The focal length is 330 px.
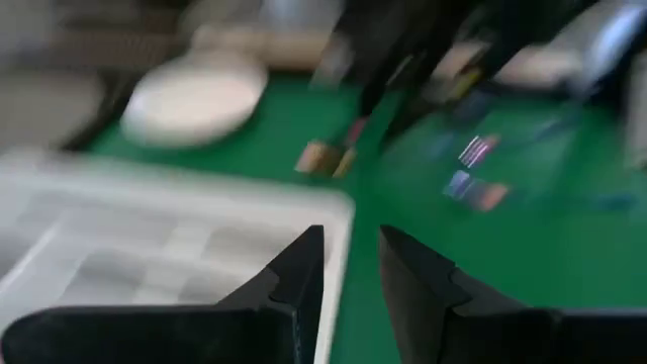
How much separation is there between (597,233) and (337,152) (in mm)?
303

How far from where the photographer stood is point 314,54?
2.047ft

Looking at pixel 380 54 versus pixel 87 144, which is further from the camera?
pixel 87 144

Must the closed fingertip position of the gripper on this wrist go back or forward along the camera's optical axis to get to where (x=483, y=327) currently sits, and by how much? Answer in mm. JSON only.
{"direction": "back", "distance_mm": 58}

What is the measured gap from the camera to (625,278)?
11.94 inches

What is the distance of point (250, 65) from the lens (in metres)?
0.60

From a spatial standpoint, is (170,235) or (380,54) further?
(170,235)

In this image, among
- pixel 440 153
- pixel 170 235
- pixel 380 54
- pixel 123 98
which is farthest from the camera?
pixel 123 98

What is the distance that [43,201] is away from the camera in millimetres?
381

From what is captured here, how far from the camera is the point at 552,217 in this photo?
355 millimetres

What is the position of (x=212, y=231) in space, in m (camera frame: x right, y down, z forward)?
(-0.122, 0.049, 0.350)

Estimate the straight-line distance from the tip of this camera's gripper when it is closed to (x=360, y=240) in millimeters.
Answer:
237

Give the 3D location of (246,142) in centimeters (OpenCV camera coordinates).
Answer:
(-11.2, -6.1, 45.9)

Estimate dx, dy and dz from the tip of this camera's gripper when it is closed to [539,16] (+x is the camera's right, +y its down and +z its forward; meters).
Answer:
(0.136, -0.135, 0.113)

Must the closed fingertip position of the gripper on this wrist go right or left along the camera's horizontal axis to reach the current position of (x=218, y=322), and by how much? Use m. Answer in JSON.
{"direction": "left", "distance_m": 0.022}

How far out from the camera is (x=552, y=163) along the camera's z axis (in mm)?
416

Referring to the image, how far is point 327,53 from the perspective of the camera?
2.040 feet

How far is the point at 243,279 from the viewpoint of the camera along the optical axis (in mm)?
308

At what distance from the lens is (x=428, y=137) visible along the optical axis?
459mm

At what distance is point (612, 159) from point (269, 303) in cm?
52.3

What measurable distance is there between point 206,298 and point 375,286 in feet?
0.51

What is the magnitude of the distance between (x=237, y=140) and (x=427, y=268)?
1.393 feet

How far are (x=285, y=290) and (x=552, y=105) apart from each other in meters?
0.59

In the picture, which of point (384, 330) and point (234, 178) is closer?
point (384, 330)

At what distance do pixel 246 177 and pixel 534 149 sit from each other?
38.2cm

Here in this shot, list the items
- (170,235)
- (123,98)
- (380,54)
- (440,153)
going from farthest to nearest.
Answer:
(123,98) → (440,153) → (170,235) → (380,54)

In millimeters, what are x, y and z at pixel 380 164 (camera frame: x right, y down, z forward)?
(70, -27, 423)
